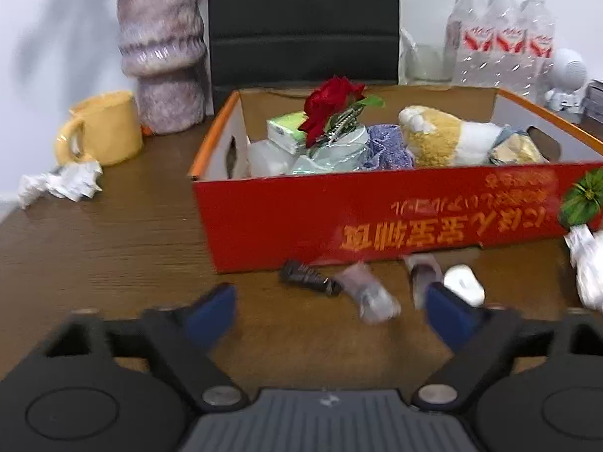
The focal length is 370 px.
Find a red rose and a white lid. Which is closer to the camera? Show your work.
Red rose: at (328, 99), depth ≈ 25.4 cm
White lid: at (460, 280), depth ≈ 21.4 cm
Comparison: 21.4 < 25.4
Answer: white lid
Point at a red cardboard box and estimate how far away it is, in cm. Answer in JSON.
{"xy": [345, 217], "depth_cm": 22.7}
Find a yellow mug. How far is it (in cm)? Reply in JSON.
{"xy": [104, 126], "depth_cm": 39.2}
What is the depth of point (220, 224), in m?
0.22
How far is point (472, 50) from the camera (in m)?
0.53
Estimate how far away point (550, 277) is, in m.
0.23
